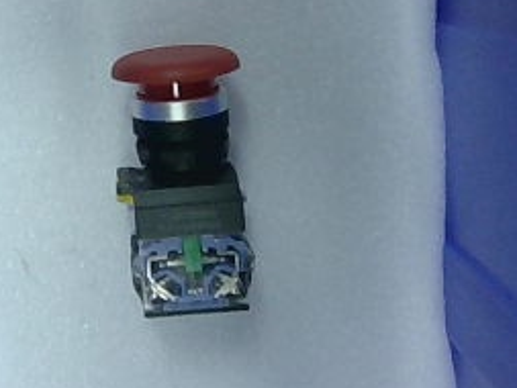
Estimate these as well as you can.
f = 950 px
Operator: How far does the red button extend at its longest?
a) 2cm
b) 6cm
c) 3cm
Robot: c
